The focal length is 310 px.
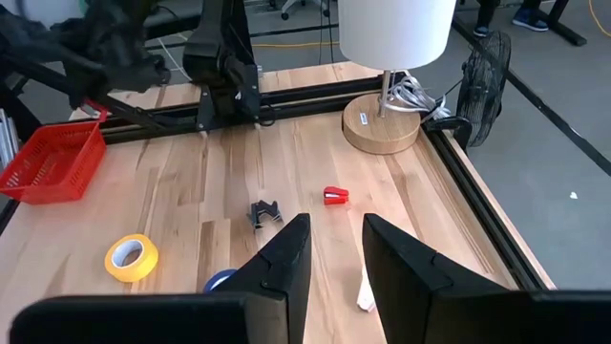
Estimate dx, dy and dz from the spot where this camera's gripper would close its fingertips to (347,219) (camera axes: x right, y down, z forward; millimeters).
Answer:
(47, 53, 365)

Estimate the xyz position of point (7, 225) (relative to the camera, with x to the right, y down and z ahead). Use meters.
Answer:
(-0.498, 0.088, 0.503)

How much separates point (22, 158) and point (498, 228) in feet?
2.563

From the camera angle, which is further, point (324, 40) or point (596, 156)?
point (324, 40)

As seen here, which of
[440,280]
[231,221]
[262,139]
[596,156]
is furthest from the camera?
[596,156]

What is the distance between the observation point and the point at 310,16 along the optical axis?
3.204 meters

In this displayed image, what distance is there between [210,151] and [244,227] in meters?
0.195

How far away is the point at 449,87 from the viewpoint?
2215 millimetres

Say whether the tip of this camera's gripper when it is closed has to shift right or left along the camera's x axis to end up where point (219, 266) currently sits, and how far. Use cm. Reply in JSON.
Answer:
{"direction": "left", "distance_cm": 13.9}

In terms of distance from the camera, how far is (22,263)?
1.491 feet

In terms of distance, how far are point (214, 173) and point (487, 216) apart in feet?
1.464

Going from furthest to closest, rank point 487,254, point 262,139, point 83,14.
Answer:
point 262,139, point 487,254, point 83,14

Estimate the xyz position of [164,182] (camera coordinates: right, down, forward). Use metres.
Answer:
(-0.258, 0.018, 0.546)

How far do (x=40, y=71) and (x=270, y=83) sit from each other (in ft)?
1.380

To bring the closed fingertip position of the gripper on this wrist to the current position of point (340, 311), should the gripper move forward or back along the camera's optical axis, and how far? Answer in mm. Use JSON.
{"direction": "forward", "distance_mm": 281}

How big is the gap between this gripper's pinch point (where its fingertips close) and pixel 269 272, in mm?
48

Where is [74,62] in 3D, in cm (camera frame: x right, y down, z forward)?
(-27.9, -13.0, 36.2)

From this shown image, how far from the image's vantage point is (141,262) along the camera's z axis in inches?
16.53

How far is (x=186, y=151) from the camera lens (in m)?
0.598

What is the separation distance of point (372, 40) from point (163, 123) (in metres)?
0.435

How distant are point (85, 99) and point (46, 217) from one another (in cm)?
23.9

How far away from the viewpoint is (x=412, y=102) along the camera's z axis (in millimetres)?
567

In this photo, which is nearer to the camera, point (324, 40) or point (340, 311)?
point (340, 311)

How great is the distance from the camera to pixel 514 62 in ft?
7.837

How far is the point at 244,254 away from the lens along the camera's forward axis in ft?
1.462

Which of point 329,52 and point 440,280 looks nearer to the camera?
point 440,280

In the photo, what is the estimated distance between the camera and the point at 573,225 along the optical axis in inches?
56.09
